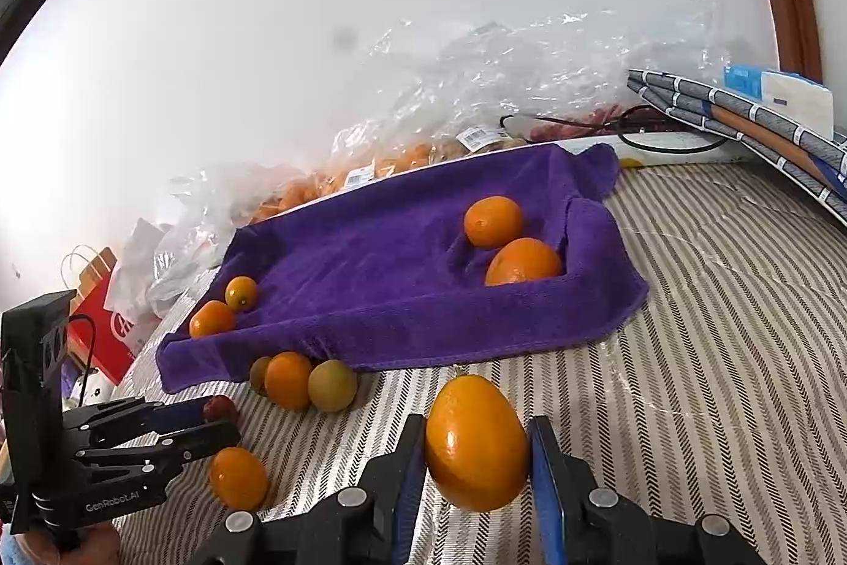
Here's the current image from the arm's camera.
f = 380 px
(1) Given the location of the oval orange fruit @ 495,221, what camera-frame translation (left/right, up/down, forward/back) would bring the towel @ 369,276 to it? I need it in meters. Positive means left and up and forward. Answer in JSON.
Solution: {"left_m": -0.092, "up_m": 0.030, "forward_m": -0.038}
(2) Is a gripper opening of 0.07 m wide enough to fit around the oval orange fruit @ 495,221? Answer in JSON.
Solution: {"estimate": true}
